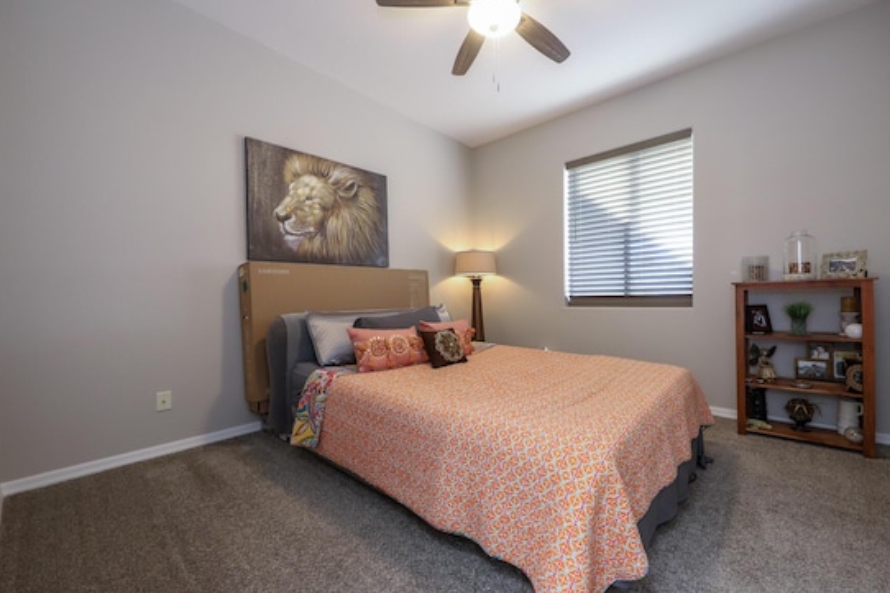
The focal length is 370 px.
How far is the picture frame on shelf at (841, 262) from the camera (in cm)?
230.1
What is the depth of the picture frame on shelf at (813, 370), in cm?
248.4
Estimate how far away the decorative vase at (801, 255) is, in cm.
250.4
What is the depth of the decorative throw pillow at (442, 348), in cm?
236.3
